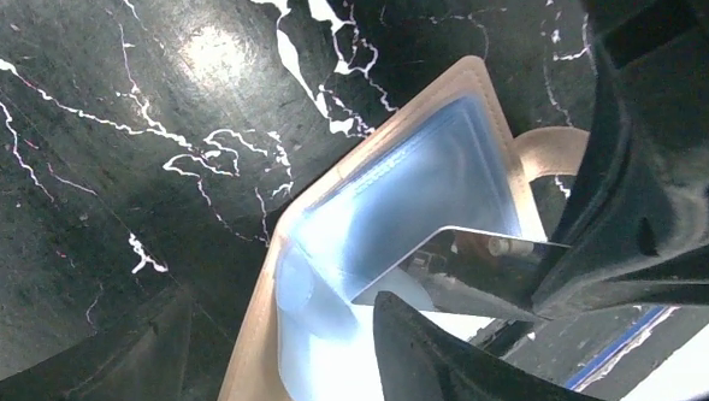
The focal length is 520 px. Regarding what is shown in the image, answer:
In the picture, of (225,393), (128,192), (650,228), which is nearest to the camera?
(650,228)

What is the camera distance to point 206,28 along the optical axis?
0.420 ft

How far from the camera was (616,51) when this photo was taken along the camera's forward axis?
8.8 cm

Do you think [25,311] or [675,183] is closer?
[675,183]

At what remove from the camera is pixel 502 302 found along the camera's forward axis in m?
0.176

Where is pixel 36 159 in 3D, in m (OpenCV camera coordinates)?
(-0.077, -0.010, 0.117)

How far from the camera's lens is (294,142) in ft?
0.502

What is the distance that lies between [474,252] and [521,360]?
0.143 metres

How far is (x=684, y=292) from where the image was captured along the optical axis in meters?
0.152

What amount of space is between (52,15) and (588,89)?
18.3cm

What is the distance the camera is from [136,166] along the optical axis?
131 mm

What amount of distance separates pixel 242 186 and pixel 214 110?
0.024 metres

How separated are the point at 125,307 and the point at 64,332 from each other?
0.018 metres

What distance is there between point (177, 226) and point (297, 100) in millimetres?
49

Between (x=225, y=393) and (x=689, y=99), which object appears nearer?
(x=689, y=99)

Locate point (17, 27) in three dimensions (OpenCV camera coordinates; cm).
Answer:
(-7.3, -3.8, 10.6)

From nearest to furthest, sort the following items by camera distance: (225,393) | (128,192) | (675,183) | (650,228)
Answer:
1. (675,183)
2. (650,228)
3. (128,192)
4. (225,393)

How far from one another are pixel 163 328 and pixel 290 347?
73 mm

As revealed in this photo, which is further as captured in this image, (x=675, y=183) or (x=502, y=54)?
(x=502, y=54)

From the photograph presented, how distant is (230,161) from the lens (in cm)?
14.5

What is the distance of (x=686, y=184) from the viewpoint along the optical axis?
2.98 inches

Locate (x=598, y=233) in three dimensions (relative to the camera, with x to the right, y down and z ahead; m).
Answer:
(0.058, 0.008, 0.132)

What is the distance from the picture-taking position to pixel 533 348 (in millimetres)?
273
